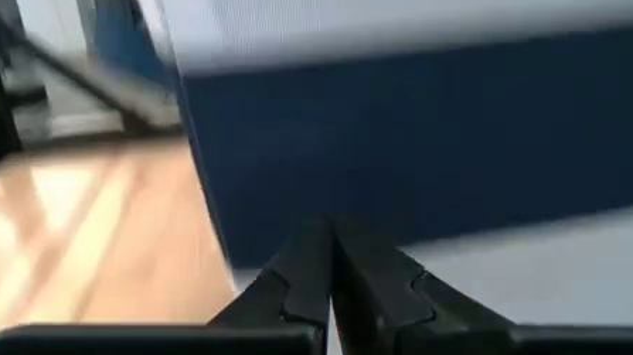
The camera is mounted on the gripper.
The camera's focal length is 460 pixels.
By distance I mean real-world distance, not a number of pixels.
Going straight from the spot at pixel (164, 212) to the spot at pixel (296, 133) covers 42.0 centimeters.
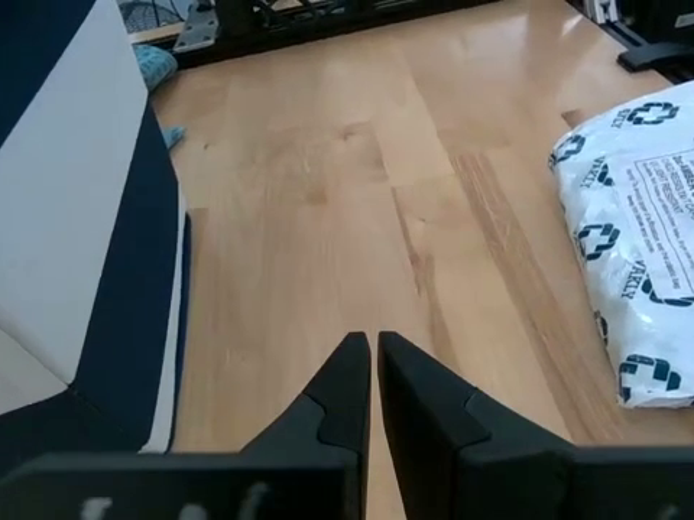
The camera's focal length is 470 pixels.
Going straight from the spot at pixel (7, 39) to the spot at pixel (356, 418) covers 17.7 centimeters.
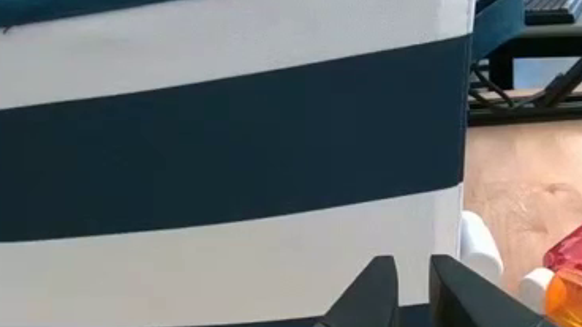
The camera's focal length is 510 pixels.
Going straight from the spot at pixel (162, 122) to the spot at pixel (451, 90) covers 11.3 centimeters.
